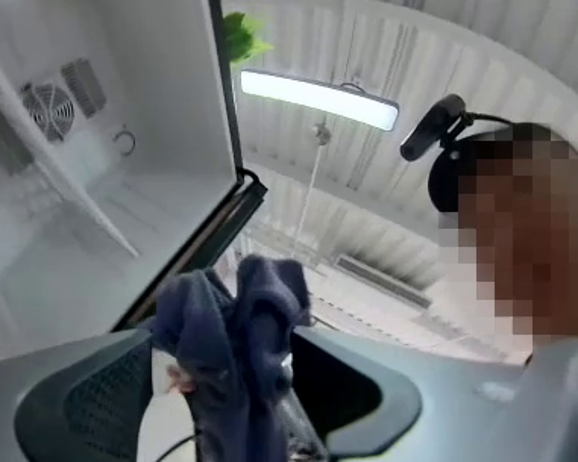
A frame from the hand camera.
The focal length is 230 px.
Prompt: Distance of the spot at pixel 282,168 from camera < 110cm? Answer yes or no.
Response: no

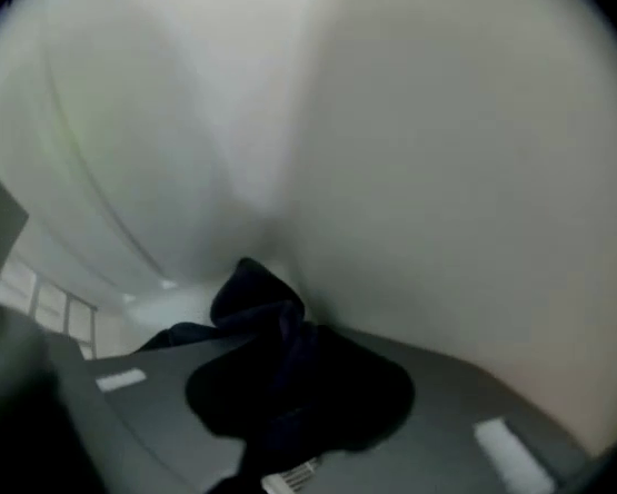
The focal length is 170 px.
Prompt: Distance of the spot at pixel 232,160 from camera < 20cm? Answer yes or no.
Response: yes

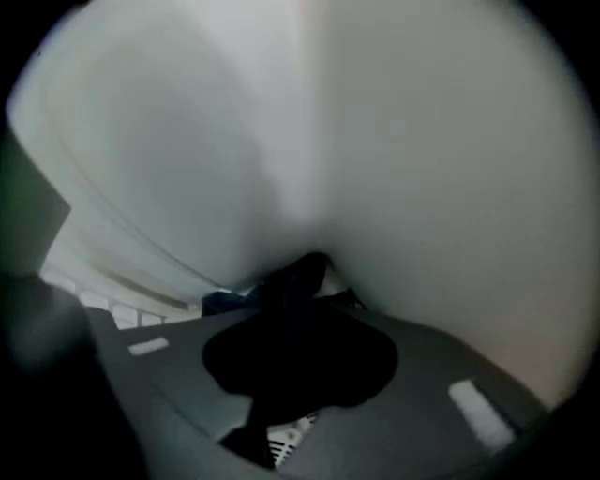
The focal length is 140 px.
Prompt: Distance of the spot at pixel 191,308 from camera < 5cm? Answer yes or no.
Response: no

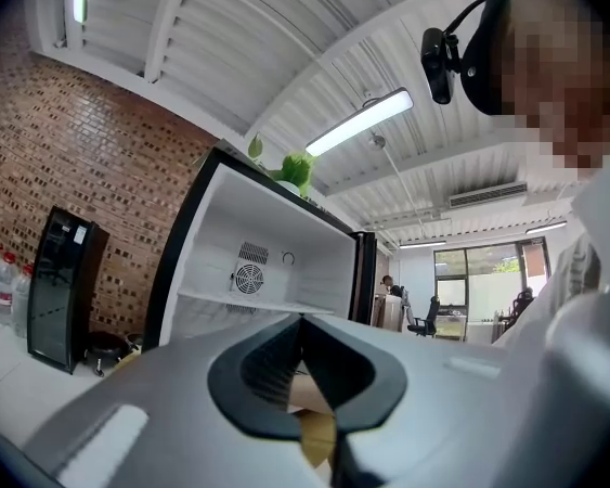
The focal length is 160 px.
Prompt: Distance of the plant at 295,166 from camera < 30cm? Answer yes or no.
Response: no

